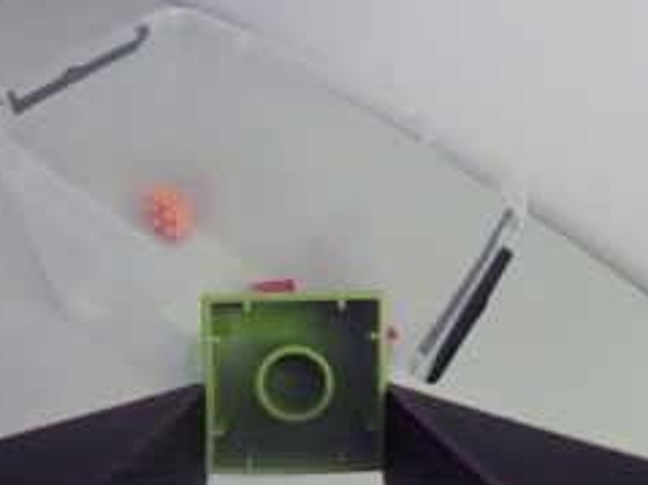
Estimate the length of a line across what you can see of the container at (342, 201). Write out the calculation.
Real size ~ 22.2 cm
Edges: (140, 362), (304, 62)
Apparent size = sqrt((304 - 140)**2 + (362 - 62)**2) = 342 px
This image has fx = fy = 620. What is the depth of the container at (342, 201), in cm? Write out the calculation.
Distance from the camera = focal length * real size / apparent size = 620 * 22.2 / 342 = 40.2 cm
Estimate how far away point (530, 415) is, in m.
0.434
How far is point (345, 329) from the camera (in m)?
0.105
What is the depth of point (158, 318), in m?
0.333
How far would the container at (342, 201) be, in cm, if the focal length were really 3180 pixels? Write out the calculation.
Distance from the camera = focal length * real size / apparent size = 3180 * 22.2 / 342 = 206.4 cm
